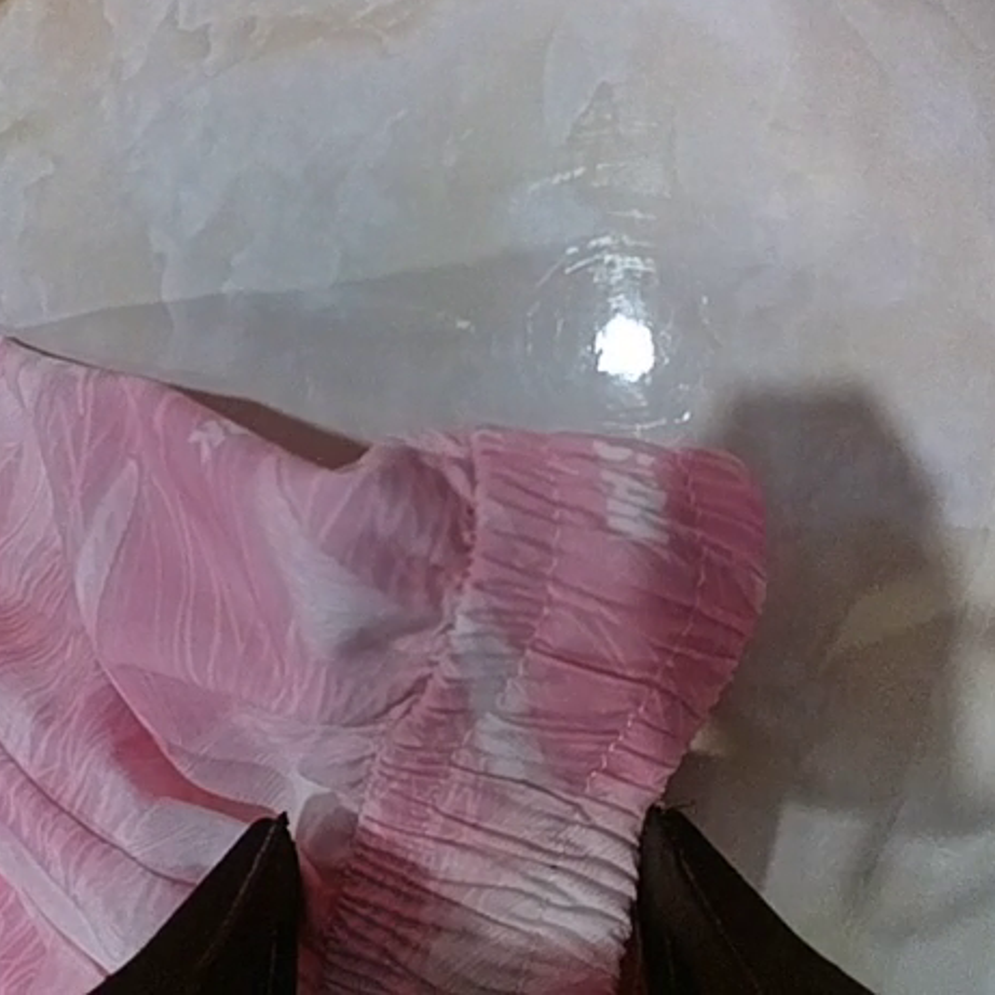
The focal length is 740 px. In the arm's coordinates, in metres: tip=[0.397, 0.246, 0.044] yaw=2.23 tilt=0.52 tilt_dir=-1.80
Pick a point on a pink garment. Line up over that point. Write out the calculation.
Pink garment: pixel (83, 629)
Spot straight below the gripper: (467, 853)
Offset right in the image ≈ -0.103 m
Offset up in the image ≈ 0.016 m
Image right, in the arm's axes = (cos(yaw), sin(yaw)) = (cos(2.23), sin(2.23)) = (-0.612, 0.790)
Image up, in the arm's axes = (-sin(yaw), cos(yaw)) = (-0.790, -0.612)
Move = offset right × image right + offset up × image up = -0.103 × (-0.612, 0.790) + 0.016 × (-0.790, -0.612) = (0.050, -0.091) m
Goal = tip + move = (0.397, 0.246) + (0.050, -0.091) = (0.447, 0.155) m
Length of the move = √(0.050² + (-0.091)²) = 0.104 m
Lined up already (within 0.02 m)? 0.104 ≥ 0.02, so no
